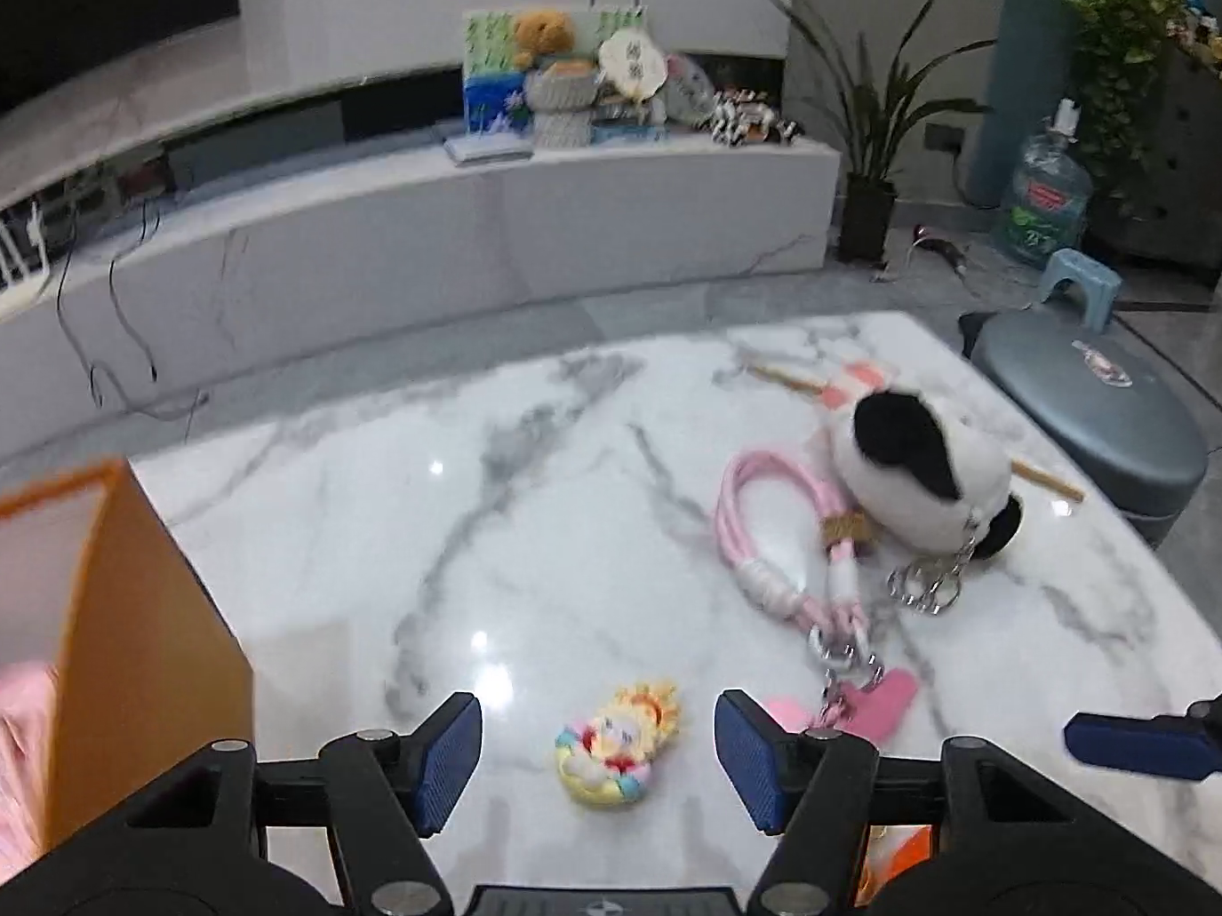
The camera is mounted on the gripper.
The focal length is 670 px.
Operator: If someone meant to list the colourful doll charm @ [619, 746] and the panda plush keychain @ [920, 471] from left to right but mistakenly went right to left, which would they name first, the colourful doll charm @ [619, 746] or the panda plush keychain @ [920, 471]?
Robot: The panda plush keychain
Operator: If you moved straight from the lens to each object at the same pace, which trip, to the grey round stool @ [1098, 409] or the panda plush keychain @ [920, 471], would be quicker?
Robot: The panda plush keychain
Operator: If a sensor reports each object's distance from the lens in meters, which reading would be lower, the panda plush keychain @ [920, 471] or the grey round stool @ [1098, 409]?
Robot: The panda plush keychain
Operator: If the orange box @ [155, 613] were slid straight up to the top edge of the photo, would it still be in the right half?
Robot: No
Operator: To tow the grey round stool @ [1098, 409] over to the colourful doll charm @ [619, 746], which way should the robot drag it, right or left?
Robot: Left
